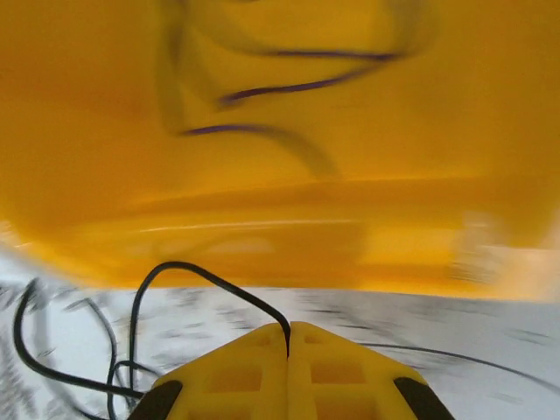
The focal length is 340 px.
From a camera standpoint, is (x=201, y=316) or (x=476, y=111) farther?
(x=201, y=316)

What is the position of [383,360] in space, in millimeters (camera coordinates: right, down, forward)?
(21, 31, 69)

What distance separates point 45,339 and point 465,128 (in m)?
0.199

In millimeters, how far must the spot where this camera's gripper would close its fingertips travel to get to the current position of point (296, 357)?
23

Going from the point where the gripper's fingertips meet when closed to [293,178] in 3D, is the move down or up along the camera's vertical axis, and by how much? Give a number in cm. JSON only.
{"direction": "up", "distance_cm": 4.6}

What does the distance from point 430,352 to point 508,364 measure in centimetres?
2.1

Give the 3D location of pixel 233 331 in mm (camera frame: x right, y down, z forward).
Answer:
(-18, 45, 127)

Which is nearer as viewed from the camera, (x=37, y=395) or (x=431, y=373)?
(x=431, y=373)

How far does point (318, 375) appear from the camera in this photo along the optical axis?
0.072 m

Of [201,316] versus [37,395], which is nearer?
[201,316]

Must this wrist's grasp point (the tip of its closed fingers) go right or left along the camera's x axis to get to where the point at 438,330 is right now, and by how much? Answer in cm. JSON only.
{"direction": "right", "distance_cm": 4.6}

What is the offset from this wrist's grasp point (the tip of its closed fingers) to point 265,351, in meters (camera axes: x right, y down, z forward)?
(-0.005, -0.005, -0.019)

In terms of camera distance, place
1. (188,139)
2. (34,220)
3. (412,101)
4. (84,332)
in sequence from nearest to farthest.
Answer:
(34,220) → (412,101) → (188,139) → (84,332)

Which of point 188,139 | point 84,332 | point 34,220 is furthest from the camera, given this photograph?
point 84,332

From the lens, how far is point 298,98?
0.108 metres

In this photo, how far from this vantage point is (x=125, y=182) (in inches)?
4.17

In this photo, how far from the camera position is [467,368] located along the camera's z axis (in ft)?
0.328

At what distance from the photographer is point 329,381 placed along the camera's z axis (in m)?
0.074

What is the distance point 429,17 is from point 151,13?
9.0cm

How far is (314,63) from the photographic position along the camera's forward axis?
0.346 feet

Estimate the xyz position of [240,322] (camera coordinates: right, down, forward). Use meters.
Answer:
(-0.016, 0.041, 0.125)

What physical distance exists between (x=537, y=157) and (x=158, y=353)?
0.487 feet

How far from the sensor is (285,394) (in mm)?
60

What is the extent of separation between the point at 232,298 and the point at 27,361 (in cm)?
12.7

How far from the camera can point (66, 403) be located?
163mm

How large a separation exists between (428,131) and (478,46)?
0.025 m

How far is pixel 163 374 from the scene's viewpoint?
0.141 m
